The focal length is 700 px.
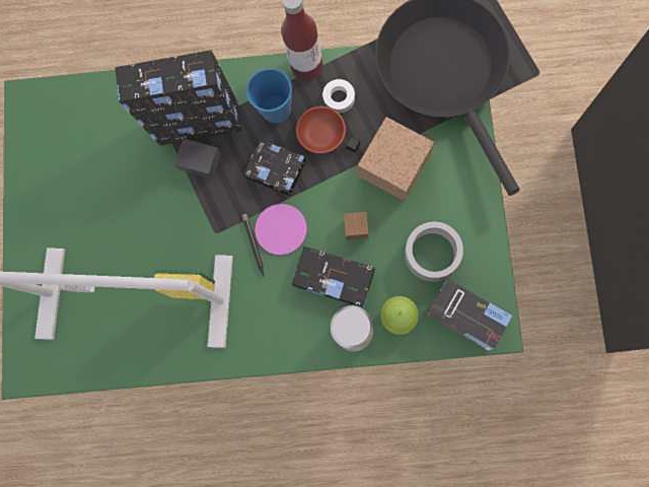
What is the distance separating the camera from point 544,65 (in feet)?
6.329

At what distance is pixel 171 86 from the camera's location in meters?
1.086

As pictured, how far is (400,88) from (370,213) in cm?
24.0

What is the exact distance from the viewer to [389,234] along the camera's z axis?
48.39 inches

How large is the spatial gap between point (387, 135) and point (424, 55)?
0.200 m

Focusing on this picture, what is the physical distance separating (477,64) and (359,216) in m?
0.366

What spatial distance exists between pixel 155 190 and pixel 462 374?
941 millimetres

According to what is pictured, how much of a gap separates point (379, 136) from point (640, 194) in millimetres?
637

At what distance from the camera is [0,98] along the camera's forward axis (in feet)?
6.654

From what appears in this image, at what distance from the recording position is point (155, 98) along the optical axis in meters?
1.099

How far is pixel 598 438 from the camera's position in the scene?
173.0cm

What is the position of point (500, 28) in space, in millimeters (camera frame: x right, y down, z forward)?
(316, -385, 1242)

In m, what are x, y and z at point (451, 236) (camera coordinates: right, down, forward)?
(0.216, -0.011, 1.179)

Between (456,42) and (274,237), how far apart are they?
19.49 inches

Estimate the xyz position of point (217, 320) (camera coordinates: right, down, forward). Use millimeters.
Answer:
(-184, 132, 1211)

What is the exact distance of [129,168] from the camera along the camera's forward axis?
1288 millimetres

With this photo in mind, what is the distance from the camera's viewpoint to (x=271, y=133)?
1.280 m

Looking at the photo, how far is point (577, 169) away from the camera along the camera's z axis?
1.864m
